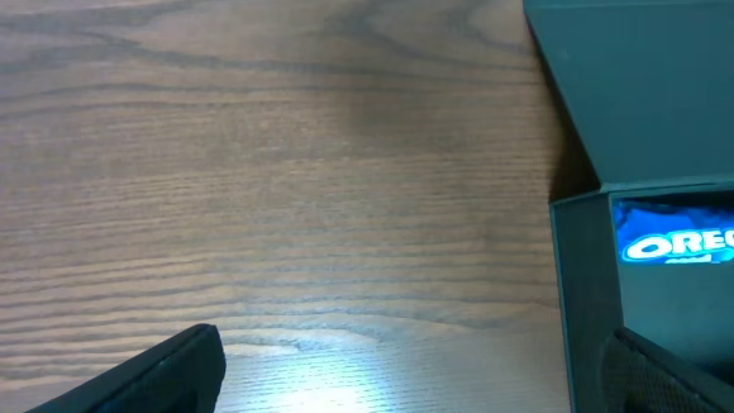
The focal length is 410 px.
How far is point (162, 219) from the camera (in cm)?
30.8
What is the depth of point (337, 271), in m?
0.316
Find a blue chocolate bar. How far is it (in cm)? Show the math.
Location: (667, 233)
Edges: (711, 208), (711, 262)
Size in pixels = 262 − 208 = 54 px
Real size ≈ 4.0 cm
Depth = focal length × real size ÷ size in pixels = 410 × 4.0 ÷ 54 = 30.4 cm
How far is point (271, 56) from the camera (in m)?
0.327
